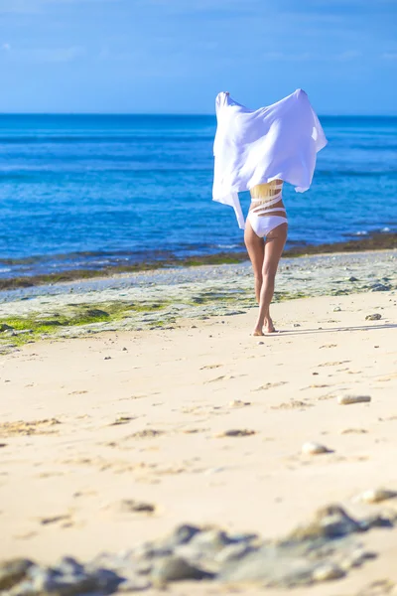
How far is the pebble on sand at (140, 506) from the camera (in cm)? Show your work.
Opposite edges: (120, 504), (155, 509)
Actual span ≈ 15.1 cm
Span in pixels = sqrt((155 - 120)^2 + (509 - 504)^2) = 35 px
Focal length ≈ 1400 px
Depth = focal length * actual span / span in pixels = 1400 * 15.1 / 35 = 604.0 cm
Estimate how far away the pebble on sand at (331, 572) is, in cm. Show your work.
Opposite edges: (312, 576), (345, 571)
Actual span ≈ 11.4 cm
Span in pixels = sqrt((345 - 312)^2 + (576 - 571)^2) = 33 px
Depth = focal length * actual span / span in pixels = 1400 * 11.4 / 33 = 483.6 cm
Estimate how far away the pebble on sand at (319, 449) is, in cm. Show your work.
Opposite edges: (301, 450), (333, 450)
Actual span ≈ 15.9 cm
Span in pixels = 333 - 301 = 32 px
Depth = focal length * actual span / span in pixels = 1400 * 15.9 / 32 = 695.6 cm
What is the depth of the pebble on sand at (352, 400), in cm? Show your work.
Opposite edges: (338, 400), (371, 398)
Actual span ≈ 20.6 cm
Span in pixels = sqrt((371 - 338)^2 + (400 - 398)^2) = 33 px
Depth = focal length * actual span / span in pixels = 1400 * 20.6 / 33 = 873.9 cm
